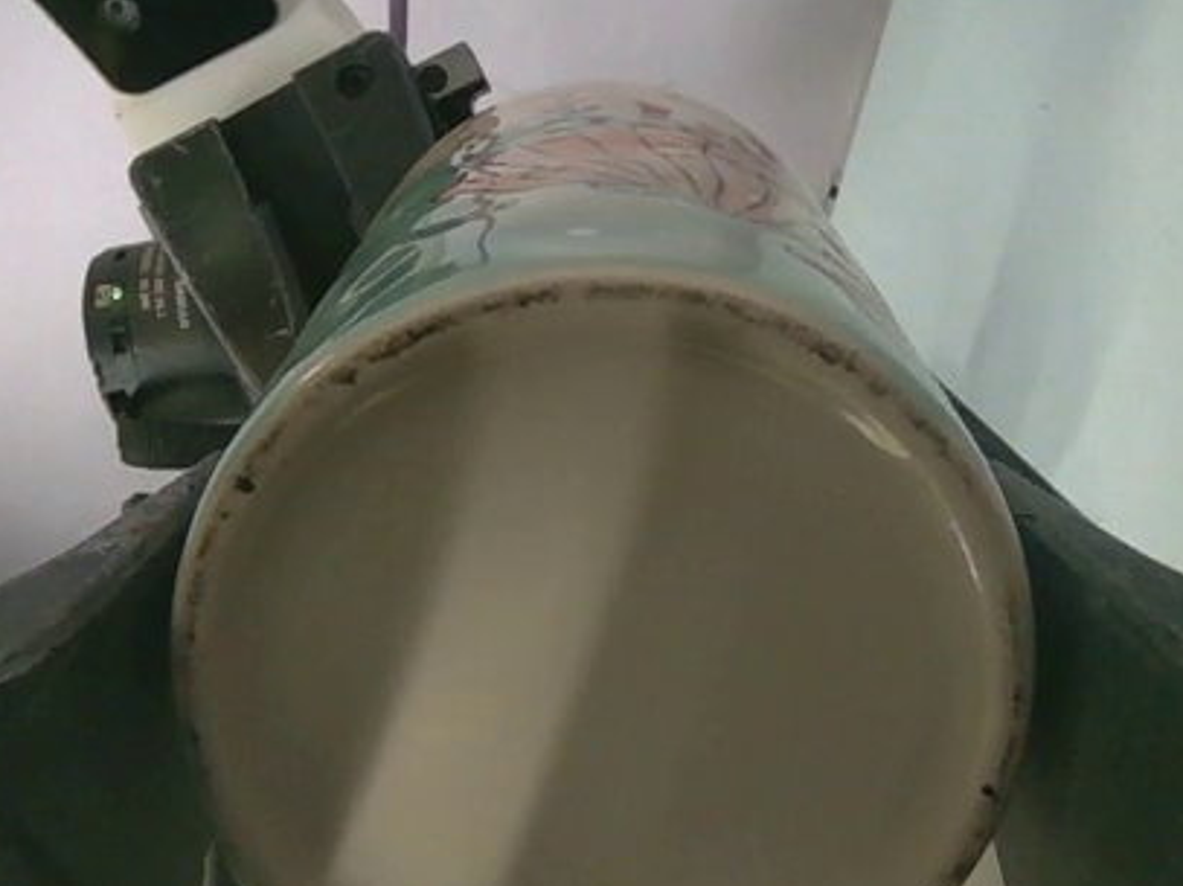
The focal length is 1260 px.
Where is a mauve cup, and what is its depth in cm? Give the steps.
Position in the image: (608, 611)
Edge pixels: (187, 554), (1018, 554)
Size in pixels = 1018 - 187 = 831 px
Actual size: about 6.5 cm
Distance from the camera = focal length * actual size / size in pixels = 1260 * 6.5 / 831 = 9.9 cm
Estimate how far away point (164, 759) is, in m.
0.10
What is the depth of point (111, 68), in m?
0.27
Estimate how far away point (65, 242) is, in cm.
76.4
